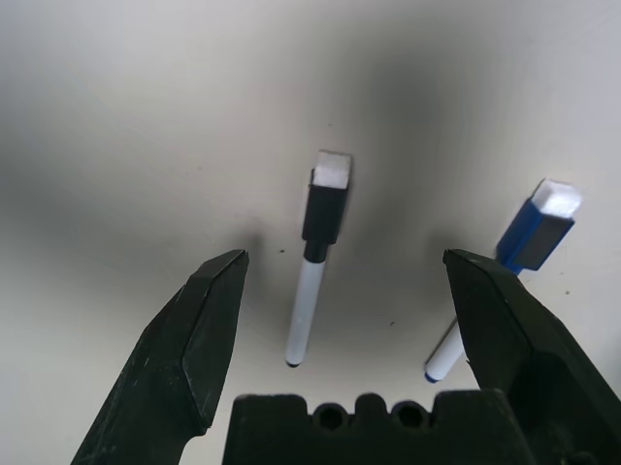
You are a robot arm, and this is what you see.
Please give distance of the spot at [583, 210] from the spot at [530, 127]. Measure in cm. 3.8 cm
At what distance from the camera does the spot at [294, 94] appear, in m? 0.107 m
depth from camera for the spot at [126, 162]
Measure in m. 0.123 m
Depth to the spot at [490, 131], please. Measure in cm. 11.0 cm
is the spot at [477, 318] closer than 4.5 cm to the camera nope
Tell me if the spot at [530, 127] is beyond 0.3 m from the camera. nope
